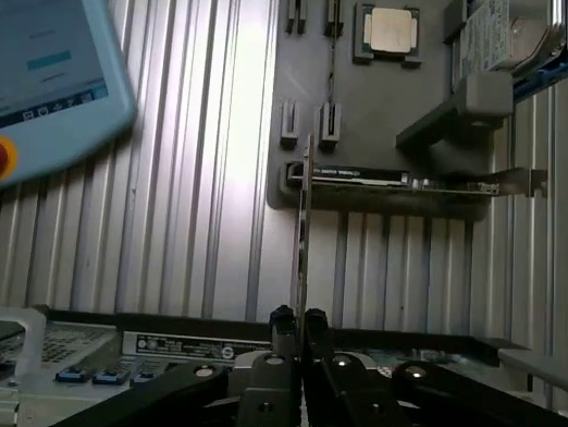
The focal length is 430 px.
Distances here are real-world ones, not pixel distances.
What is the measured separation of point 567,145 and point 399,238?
0.631ft

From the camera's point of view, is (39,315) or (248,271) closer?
(39,315)

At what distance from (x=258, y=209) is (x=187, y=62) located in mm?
156

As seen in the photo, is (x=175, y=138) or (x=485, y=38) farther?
(x=175, y=138)

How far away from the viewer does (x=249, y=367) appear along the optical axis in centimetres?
11.3

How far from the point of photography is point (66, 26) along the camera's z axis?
1.163 ft

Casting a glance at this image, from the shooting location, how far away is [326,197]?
395 millimetres

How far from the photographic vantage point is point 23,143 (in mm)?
344

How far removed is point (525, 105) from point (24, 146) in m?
0.463

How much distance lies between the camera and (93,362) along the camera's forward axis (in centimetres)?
28.9

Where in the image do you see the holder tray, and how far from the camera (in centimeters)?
[372,112], 40.1 centimeters

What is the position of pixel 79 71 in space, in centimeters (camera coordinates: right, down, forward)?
(-17.4, -12.1, 35.4)

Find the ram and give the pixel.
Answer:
[305,231]

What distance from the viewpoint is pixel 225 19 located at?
0.407 m

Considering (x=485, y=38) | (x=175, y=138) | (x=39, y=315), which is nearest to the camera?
(x=39, y=315)

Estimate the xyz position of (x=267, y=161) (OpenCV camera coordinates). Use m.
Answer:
(-0.016, -0.048, 0.400)

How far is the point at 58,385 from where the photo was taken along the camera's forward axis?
0.226 metres

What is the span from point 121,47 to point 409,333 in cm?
37.4

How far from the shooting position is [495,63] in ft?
1.080
